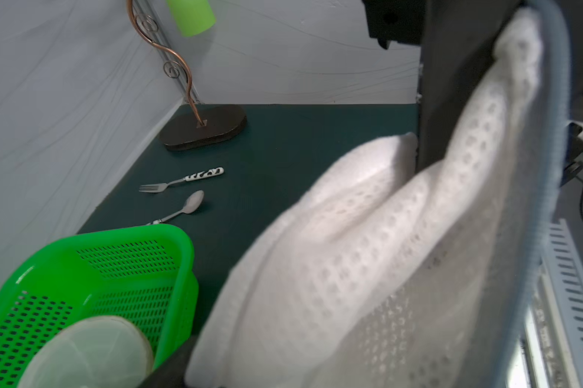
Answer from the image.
Question: Robot, how far forward along the gripper's pointing direction is the green basket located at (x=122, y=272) from your fingertips?
1: 429 mm
2: 253 mm
3: 730 mm
4: 1241 mm
Answer: 2

Question: would 600 mm of forward travel leave the gripper short of the spoon
1: No
2: Yes
Answer: 1

Question: quick check: the green basket left or right of the tool tip
1: left
2: right
Answer: 1

